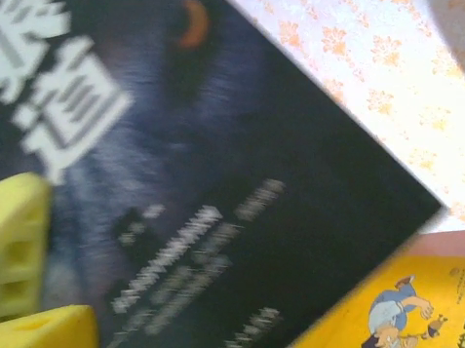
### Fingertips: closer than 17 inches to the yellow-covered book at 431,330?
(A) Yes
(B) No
A

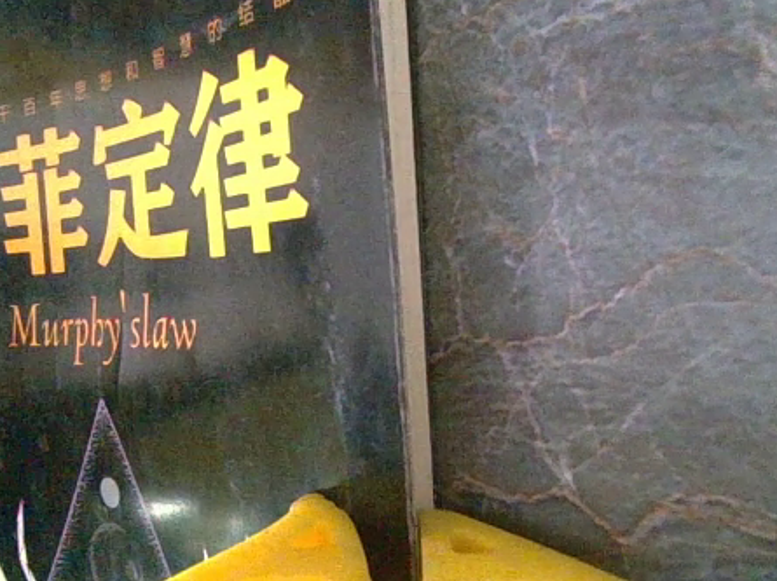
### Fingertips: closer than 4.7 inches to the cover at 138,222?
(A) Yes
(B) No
A

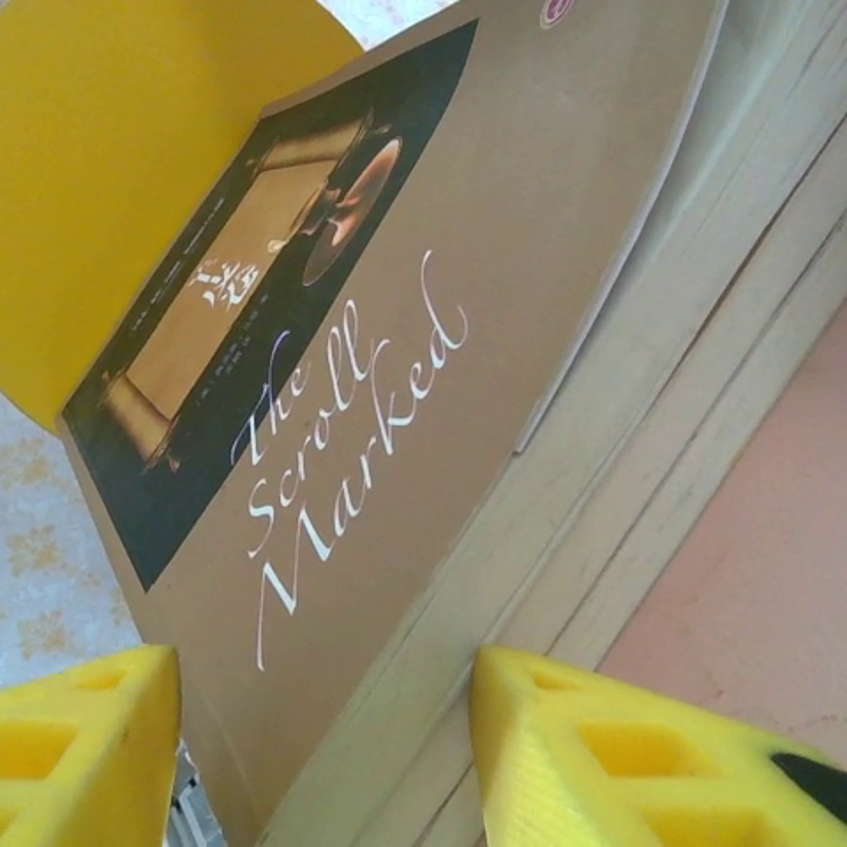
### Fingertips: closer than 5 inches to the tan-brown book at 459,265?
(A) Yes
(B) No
A

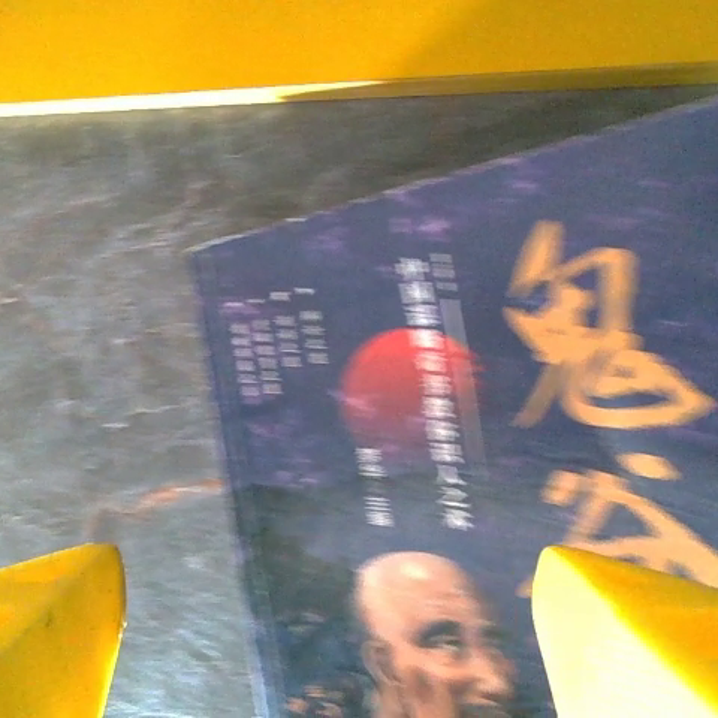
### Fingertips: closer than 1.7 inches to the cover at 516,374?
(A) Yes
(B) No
B

